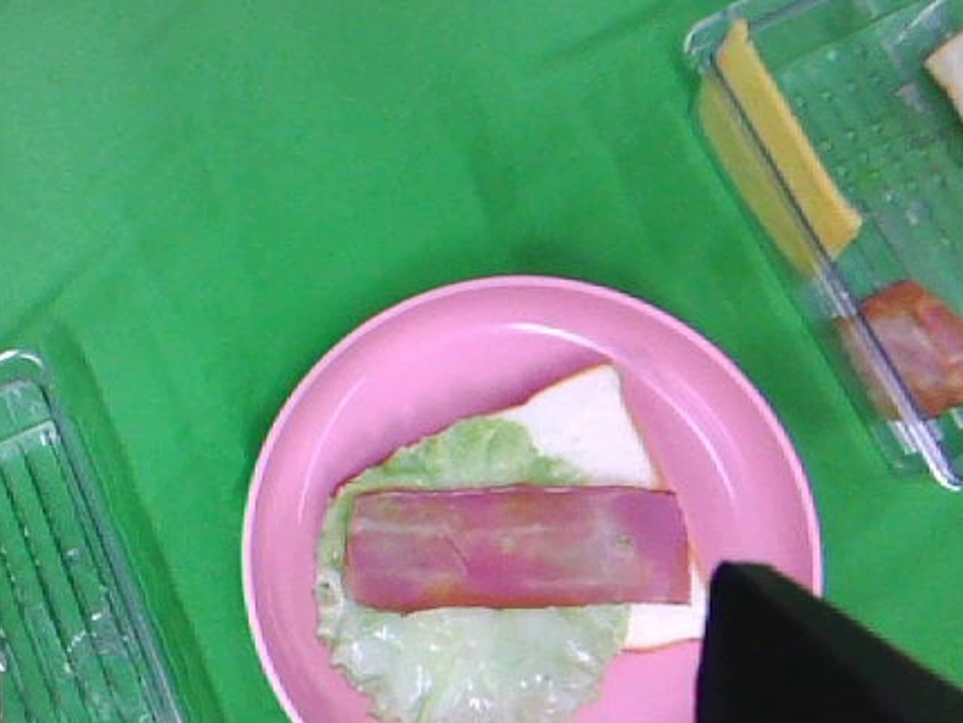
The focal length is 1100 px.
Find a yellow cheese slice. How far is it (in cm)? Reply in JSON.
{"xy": [758, 97], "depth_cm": 39.9}
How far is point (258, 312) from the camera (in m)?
0.463
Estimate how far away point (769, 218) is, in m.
0.445
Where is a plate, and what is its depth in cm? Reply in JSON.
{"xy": [460, 350], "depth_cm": 44.2}
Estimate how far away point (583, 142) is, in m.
0.472
